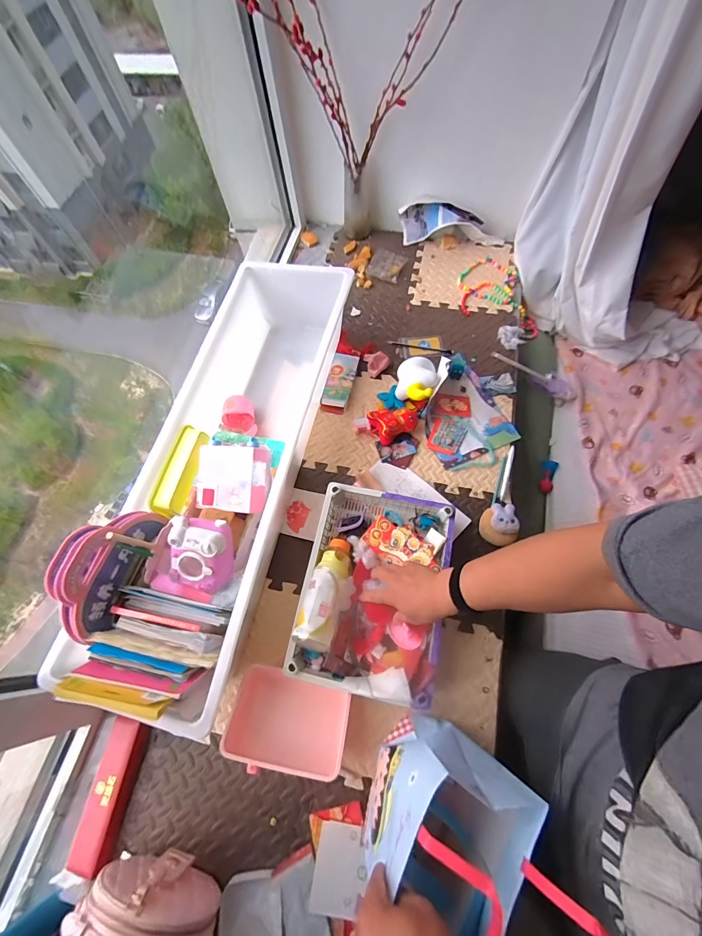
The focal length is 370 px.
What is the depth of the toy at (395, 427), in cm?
89.5
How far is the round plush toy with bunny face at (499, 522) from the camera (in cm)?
78.3
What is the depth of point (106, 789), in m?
0.611
